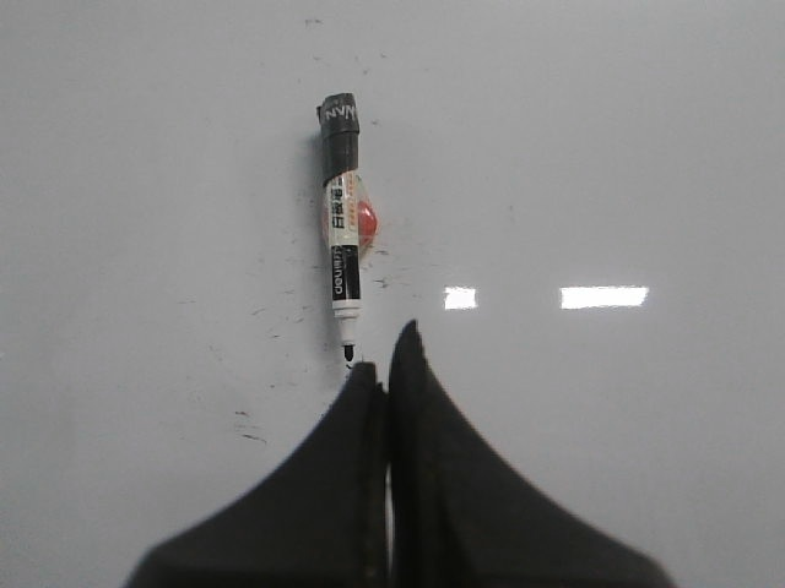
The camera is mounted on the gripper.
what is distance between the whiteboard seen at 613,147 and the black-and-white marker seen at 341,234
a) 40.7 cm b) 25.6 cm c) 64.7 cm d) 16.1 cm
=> d)
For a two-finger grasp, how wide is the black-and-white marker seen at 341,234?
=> 1.6 cm
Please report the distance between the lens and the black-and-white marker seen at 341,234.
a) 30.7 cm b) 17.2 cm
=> a)
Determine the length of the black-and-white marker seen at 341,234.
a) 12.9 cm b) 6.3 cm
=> a)
